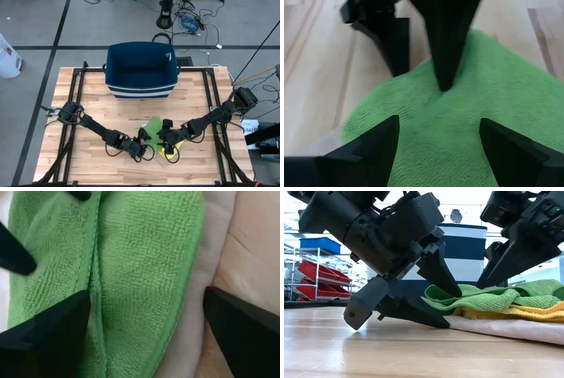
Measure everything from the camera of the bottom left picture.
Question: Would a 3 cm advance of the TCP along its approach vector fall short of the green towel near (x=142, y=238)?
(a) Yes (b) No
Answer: (b)

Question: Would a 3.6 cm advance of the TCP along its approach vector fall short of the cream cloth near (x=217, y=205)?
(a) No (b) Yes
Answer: (a)

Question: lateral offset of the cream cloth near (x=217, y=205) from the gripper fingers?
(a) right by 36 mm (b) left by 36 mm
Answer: (a)

